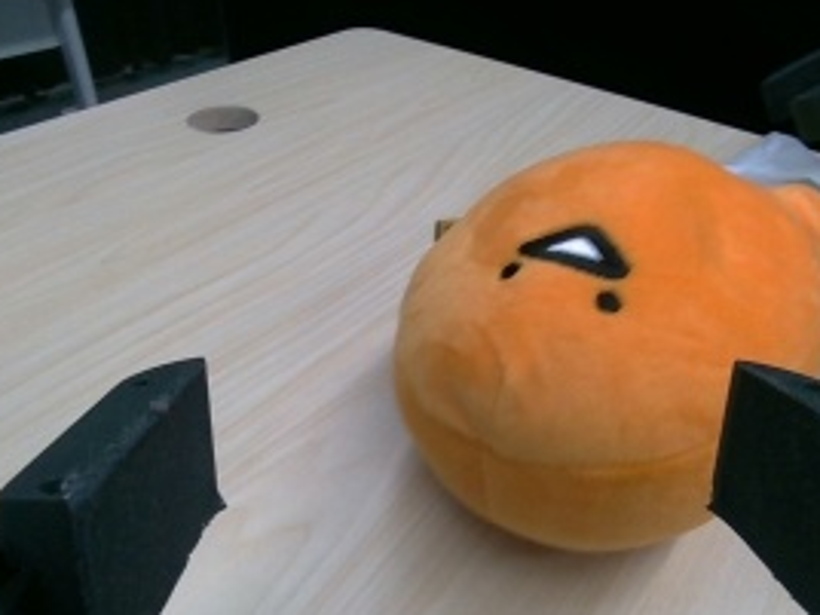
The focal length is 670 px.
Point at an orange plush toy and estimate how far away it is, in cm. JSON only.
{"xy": [625, 273], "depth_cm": 16.5}
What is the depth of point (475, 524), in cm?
22.4
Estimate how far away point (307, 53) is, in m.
0.58
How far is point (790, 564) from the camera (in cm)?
8.5
